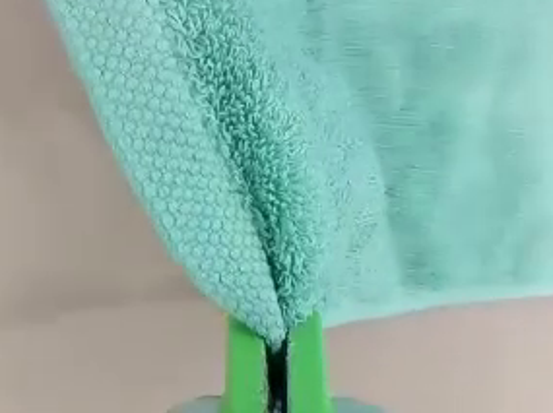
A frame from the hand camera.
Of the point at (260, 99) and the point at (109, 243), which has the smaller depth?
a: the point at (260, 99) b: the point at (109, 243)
a: the point at (260, 99)
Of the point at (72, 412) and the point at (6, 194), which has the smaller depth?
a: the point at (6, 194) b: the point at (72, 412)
a: the point at (6, 194)
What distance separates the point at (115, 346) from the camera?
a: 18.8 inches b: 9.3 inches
b: 9.3 inches
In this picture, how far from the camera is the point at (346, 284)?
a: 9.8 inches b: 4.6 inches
a: 9.8 inches
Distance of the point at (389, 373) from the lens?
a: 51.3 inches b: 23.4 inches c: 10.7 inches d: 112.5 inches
c: 10.7 inches
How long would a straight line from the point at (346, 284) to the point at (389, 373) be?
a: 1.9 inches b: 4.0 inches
a: 1.9 inches
